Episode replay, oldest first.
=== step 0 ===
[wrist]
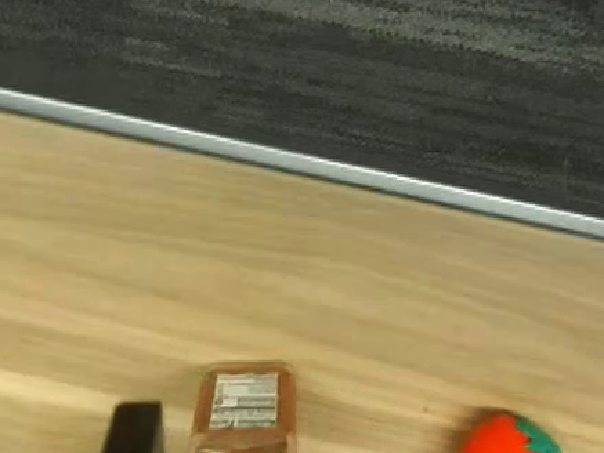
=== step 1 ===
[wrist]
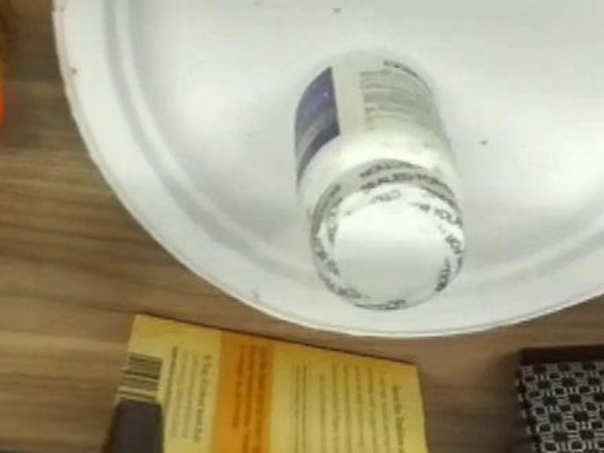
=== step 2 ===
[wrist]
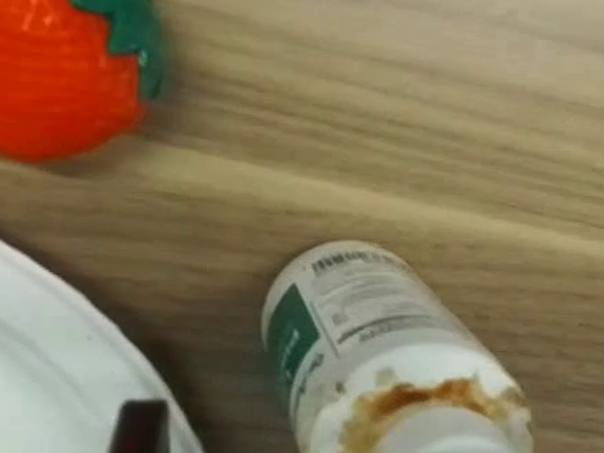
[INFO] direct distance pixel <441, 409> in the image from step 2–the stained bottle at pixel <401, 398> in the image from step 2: 0.8 cm
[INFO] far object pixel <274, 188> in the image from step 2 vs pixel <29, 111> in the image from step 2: Pixel <274, 188> in the image from step 2
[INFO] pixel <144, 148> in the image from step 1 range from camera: 32.7 cm
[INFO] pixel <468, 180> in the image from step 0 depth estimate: 153.4 cm
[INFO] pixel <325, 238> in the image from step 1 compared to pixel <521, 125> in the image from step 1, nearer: Pixel <325, 238> in the image from step 1
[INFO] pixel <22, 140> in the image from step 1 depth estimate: 34.4 cm
